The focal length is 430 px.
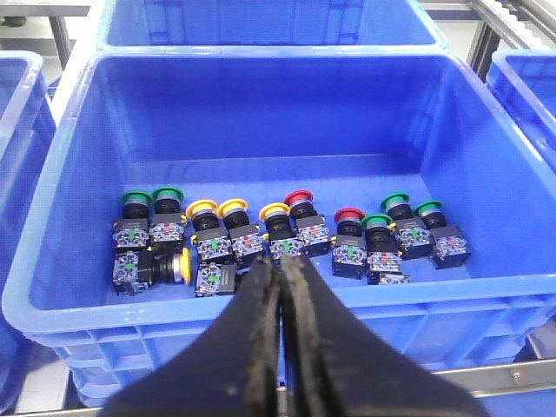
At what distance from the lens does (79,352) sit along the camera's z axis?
0.299 m

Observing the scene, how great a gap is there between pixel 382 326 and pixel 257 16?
596 mm

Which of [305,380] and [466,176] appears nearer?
[305,380]

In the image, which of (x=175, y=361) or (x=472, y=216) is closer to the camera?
(x=175, y=361)

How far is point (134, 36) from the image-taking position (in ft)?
2.058

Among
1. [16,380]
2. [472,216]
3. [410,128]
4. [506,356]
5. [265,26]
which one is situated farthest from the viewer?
[265,26]

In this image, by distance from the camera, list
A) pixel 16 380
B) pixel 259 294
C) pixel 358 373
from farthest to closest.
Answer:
pixel 16 380, pixel 259 294, pixel 358 373

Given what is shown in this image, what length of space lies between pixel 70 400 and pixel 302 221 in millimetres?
277

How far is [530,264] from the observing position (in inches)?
15.71

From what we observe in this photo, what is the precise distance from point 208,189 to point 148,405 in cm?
50.1

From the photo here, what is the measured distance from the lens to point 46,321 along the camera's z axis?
25.8cm

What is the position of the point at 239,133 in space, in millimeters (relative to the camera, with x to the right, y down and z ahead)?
(-51, -74, 554)

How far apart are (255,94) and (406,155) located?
24.1cm

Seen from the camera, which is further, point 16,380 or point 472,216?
point 472,216

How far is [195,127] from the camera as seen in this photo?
53.8 centimetres

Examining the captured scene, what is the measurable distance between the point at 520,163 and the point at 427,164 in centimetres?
16.9

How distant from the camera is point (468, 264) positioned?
487mm

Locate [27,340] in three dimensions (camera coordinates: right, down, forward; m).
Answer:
(-0.225, 0.134, 0.387)

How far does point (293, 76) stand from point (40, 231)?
0.318 metres

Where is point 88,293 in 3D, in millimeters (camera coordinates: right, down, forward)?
(-167, 90, 378)

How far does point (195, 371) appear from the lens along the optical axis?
0.062 m

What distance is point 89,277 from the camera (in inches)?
15.19

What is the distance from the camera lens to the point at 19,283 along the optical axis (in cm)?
27.3
